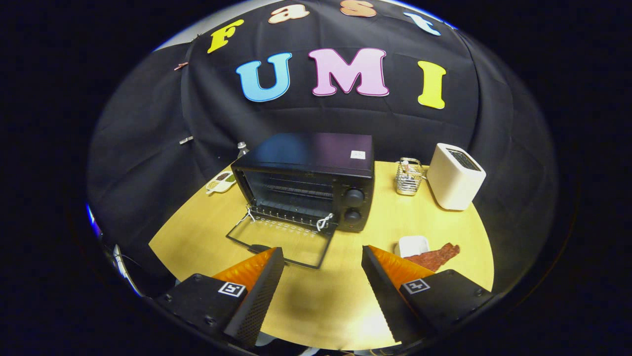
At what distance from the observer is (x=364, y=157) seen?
326mm

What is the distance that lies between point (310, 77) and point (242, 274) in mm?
828

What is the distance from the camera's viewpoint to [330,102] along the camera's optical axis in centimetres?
67.7

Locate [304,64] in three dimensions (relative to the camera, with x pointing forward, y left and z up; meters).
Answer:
(0.553, 0.075, 0.647)

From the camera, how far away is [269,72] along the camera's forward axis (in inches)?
23.54

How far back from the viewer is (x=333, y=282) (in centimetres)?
27.5

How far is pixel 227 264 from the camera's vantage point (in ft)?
1.05

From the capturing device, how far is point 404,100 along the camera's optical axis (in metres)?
0.58

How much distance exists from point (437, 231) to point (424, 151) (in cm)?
57.8

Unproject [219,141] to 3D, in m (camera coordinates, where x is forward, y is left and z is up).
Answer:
(0.906, 0.678, 0.336)

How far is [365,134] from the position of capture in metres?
0.75

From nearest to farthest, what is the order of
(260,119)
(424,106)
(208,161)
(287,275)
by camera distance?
(287,275) → (424,106) → (260,119) → (208,161)

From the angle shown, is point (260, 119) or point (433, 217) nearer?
point (433, 217)

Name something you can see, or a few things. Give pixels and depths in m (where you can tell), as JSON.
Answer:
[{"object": "small bottle", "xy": [241, 147], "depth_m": 0.522}, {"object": "round wooden table", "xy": [207, 237], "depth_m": 0.395}, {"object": "small white dish", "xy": [414, 244], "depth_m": 0.290}, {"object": "black toaster oven", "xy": [316, 173], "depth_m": 0.300}, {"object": "white pop-up toaster", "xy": [455, 176], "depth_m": 0.328}, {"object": "small wire basket", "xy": [409, 177]}]

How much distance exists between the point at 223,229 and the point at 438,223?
2.079 ft

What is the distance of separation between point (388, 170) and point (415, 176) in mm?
159

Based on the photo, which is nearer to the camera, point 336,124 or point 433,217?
point 433,217

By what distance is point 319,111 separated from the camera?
721mm
